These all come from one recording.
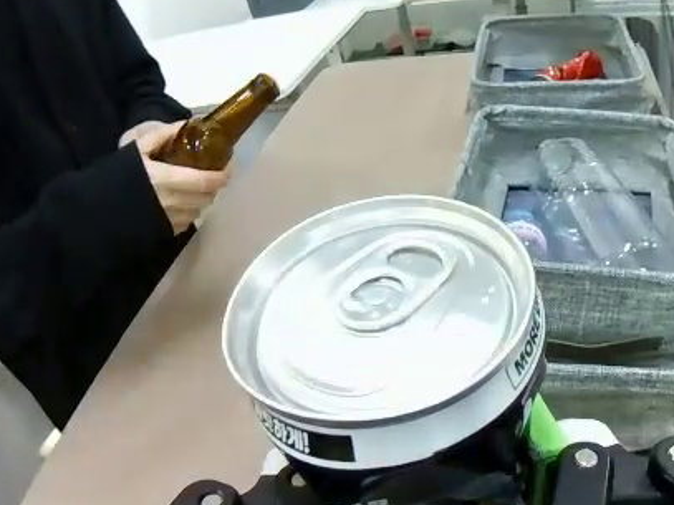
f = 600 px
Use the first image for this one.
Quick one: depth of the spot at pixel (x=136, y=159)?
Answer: About 525 mm.
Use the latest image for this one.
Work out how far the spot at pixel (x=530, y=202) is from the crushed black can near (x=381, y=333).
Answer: About 548 mm.
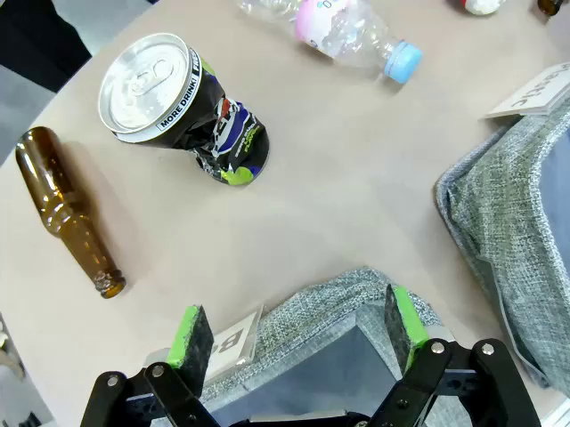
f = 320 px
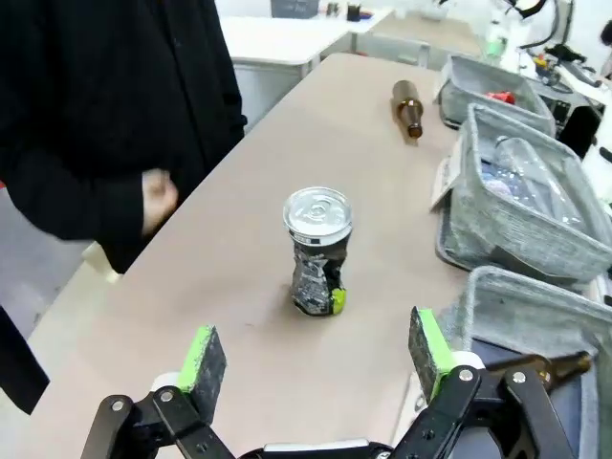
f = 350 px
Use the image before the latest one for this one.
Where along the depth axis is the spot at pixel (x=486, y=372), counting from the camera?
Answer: About 75 mm.
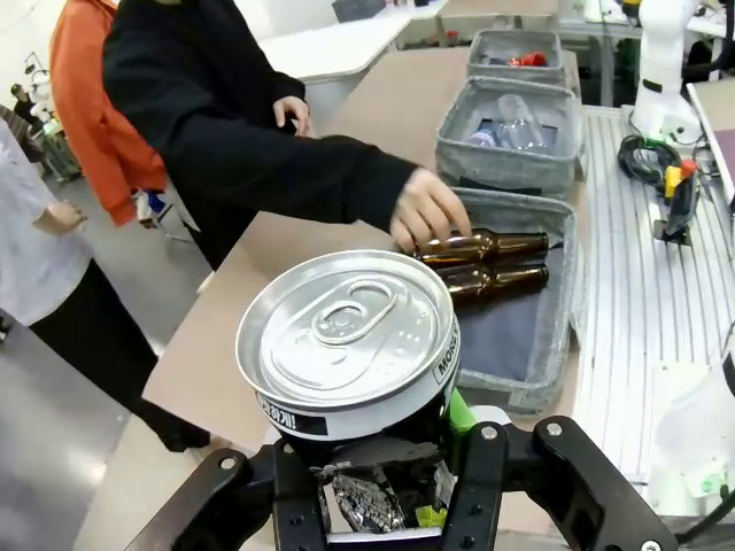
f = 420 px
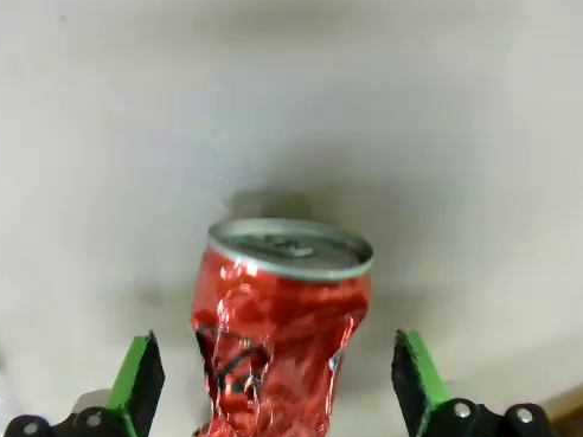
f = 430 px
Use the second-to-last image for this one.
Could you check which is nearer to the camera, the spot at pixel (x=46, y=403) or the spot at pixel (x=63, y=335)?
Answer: The spot at pixel (x=63, y=335).
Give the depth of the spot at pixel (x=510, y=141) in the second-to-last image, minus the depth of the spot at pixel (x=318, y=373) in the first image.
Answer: 601 mm.
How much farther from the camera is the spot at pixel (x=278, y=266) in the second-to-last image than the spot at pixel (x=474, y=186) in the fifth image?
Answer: 518 mm.
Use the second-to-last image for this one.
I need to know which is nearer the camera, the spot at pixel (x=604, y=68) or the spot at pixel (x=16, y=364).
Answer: The spot at pixel (x=604, y=68).
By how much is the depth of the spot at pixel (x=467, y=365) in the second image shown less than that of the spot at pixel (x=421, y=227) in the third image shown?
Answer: 352 mm.
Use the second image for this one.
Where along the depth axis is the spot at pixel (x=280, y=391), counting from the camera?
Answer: About 230 mm.
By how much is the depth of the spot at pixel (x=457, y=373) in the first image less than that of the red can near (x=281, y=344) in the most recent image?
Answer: 25 mm.
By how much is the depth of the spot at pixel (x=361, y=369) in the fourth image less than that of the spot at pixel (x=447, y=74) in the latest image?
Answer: 46 mm.
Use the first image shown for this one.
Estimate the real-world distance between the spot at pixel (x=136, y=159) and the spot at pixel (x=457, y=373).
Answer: About 488 mm.
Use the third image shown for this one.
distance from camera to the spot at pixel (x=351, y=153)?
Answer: About 547 mm.
